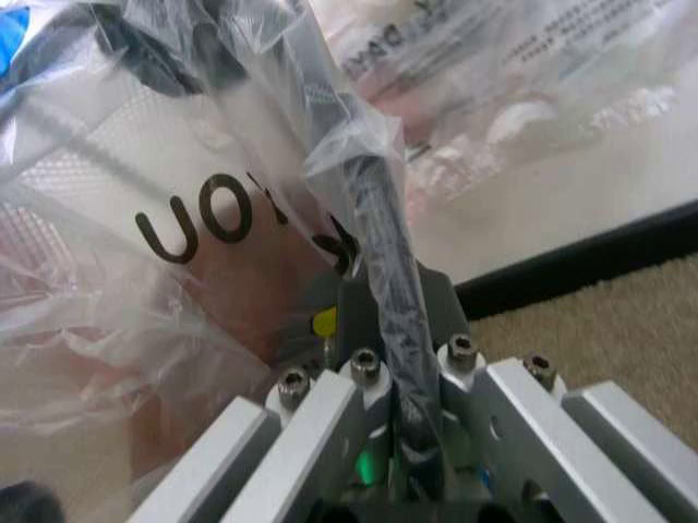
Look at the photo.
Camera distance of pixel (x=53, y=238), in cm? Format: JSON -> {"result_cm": 15.0}
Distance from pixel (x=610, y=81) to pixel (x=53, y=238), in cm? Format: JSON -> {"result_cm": 33.2}
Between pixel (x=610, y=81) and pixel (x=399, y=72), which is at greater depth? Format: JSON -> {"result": "pixel (x=399, y=72)"}
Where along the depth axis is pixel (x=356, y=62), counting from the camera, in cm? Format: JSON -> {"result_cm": 30.0}
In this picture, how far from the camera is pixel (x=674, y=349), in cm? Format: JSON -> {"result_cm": 33.8}
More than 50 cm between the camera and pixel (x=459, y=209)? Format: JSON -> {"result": false}
